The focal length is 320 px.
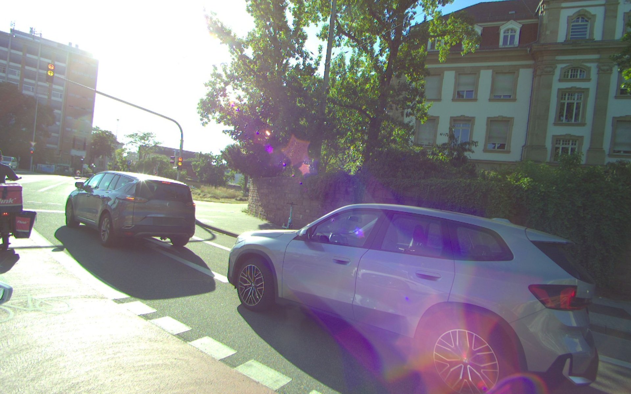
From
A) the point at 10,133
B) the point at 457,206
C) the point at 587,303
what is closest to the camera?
the point at 587,303

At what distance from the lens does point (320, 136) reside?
16.2m

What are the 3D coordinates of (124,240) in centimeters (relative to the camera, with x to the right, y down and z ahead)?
(-476, 82, 803)

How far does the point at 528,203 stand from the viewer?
338 inches

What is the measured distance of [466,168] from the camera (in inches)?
434

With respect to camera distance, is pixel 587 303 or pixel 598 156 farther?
pixel 598 156

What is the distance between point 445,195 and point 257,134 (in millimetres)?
12112

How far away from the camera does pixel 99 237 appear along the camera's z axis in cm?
822

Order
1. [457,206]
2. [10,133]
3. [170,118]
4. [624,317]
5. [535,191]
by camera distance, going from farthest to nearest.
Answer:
[10,133]
[170,118]
[457,206]
[535,191]
[624,317]

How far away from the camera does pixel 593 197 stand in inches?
306

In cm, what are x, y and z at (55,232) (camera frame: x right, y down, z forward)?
(-645, 65, 799)

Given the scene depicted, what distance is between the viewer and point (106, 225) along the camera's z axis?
716cm

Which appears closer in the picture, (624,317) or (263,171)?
(624,317)

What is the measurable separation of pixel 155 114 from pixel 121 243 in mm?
13175

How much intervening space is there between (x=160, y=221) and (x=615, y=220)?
10.3m

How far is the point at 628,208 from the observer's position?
24.3 feet

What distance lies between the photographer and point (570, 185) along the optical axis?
26.2 feet

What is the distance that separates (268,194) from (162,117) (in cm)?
778

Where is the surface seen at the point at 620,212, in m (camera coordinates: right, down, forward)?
(6.98, 0.15, 7.45)

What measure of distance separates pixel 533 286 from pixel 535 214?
22.6 ft

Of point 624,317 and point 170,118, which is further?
point 170,118

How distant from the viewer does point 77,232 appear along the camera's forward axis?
330 inches

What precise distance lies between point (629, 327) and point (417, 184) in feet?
19.5
